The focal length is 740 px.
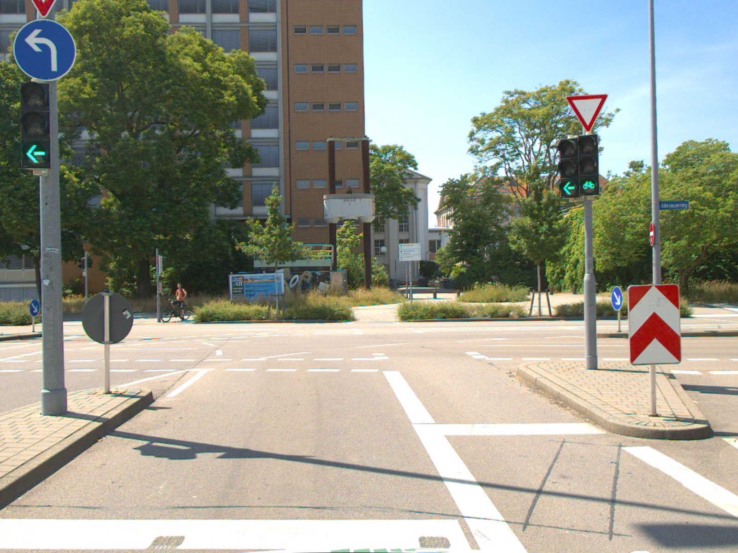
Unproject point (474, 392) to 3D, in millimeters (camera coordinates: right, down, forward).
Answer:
(1324, 1395, 9419)

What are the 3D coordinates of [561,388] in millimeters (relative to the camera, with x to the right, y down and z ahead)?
(2336, 1298, 9109)

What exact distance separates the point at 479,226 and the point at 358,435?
6513 cm

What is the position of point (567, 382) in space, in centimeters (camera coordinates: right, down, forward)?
(251, 128, 951)

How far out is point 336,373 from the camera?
11366 mm

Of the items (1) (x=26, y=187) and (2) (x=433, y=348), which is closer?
(2) (x=433, y=348)

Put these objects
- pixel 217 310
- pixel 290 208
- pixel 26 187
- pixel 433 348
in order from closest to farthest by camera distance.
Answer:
1. pixel 433 348
2. pixel 217 310
3. pixel 26 187
4. pixel 290 208

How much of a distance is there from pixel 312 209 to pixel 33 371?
200 ft

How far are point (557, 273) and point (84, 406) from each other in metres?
51.2

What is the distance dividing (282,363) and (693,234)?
2891cm

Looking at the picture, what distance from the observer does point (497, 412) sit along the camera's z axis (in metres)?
8.23

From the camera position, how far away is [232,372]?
11763mm

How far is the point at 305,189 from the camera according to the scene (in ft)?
239

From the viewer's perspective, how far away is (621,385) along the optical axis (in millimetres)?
9238

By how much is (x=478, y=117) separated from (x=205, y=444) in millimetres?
58664

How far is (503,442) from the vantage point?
6.74m

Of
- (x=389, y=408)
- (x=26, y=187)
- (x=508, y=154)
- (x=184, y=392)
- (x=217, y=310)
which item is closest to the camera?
(x=389, y=408)

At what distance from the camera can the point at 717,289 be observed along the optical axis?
1646 inches

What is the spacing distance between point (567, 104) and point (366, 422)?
553 cm

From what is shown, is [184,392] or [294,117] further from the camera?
[294,117]

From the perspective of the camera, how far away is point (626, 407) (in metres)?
7.70

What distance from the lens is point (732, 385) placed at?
9.87 meters
